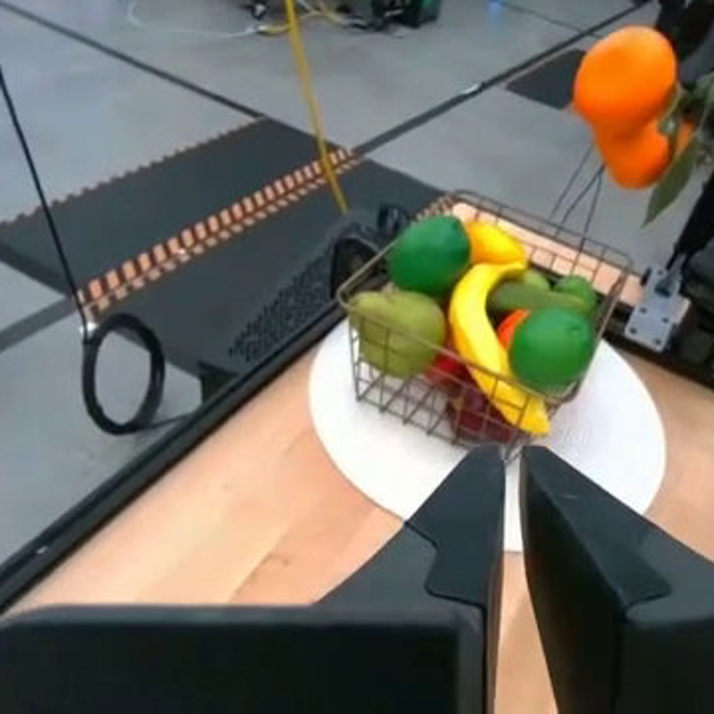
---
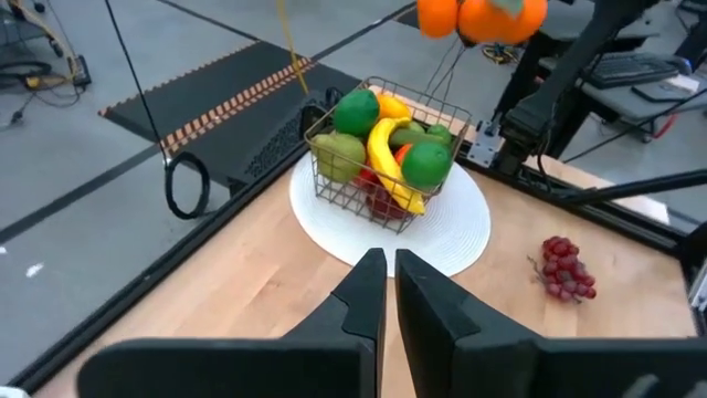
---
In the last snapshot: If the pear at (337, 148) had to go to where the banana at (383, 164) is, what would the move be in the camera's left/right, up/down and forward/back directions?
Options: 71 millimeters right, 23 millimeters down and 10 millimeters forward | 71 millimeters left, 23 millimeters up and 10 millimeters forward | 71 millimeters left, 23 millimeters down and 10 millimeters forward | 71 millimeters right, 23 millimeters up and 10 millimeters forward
71 millimeters right, 23 millimeters down and 10 millimeters forward

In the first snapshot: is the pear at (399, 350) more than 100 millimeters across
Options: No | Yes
No

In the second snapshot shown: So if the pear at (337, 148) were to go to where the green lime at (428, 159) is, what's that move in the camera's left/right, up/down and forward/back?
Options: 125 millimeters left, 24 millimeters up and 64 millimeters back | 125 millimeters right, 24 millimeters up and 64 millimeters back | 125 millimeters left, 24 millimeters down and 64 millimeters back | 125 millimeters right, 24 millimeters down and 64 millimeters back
125 millimeters right, 24 millimeters down and 64 millimeters back

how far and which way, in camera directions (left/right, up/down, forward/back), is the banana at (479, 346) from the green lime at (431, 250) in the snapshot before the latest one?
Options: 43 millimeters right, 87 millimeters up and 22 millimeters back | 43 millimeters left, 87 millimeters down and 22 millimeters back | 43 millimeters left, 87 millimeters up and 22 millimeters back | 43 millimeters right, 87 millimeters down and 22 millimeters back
43 millimeters right, 87 millimeters down and 22 millimeters back

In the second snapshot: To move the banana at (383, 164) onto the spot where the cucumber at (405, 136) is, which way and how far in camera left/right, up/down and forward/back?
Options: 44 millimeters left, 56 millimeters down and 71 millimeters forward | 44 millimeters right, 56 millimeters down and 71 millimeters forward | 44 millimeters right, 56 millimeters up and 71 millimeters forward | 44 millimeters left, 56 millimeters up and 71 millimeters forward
44 millimeters right, 56 millimeters up and 71 millimeters forward

